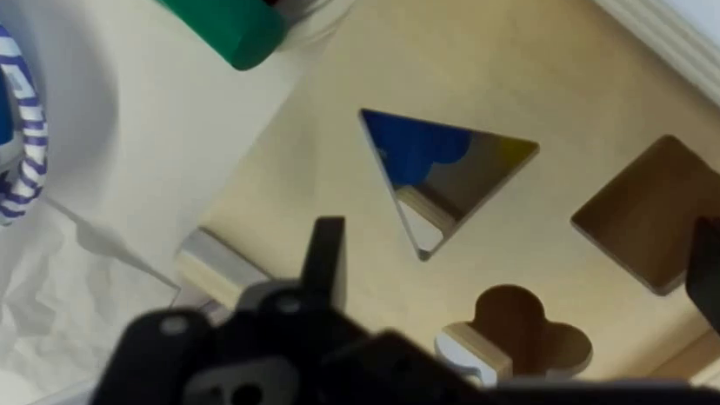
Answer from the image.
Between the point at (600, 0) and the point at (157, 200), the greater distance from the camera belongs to the point at (157, 200).
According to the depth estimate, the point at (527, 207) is 162 millimeters from the camera.
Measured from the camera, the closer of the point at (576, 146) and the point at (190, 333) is the point at (190, 333).
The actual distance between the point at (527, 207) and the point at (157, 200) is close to 249 millimeters.
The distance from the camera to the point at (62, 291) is 396 millimeters.
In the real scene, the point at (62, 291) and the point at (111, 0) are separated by 183 millimeters, point to point.
